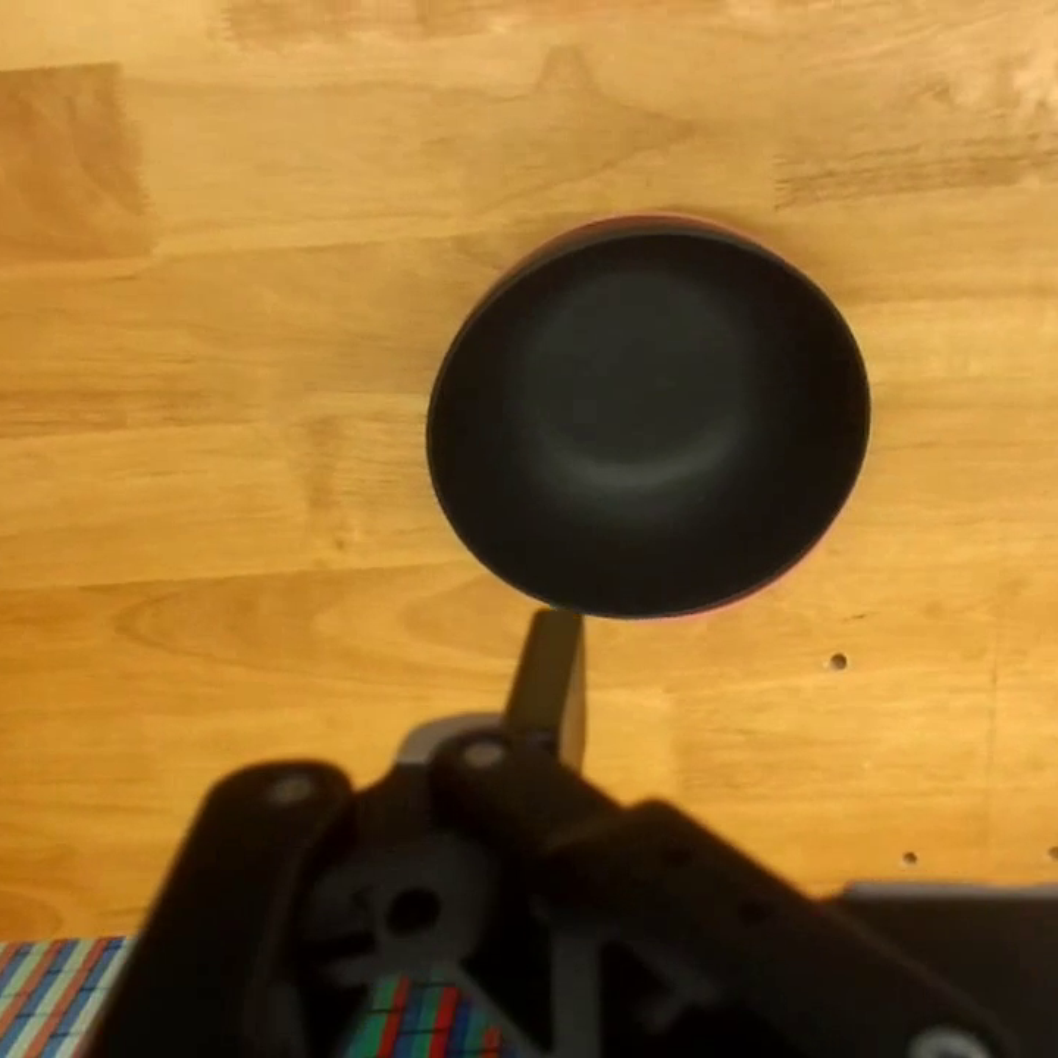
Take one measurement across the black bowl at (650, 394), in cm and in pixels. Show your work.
Real size ≈ 17.4 cm
Edges: (461, 329), (833, 515)
Apparent size = √((833 − 461)² + (515 − 329)²) = 416 px
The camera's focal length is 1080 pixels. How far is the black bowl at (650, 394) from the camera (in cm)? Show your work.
Depth = focal length × real size ÷ apparent size = 1080 × 17.4 ÷ 416 = 45.2 cm
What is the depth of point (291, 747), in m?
0.575
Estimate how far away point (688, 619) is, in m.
0.547
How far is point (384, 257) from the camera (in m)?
0.478
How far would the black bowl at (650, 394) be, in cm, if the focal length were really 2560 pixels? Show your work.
Depth = focal length × real size ÷ apparent size = 2560 × 17.4 ÷ 416 = 107.1 cm
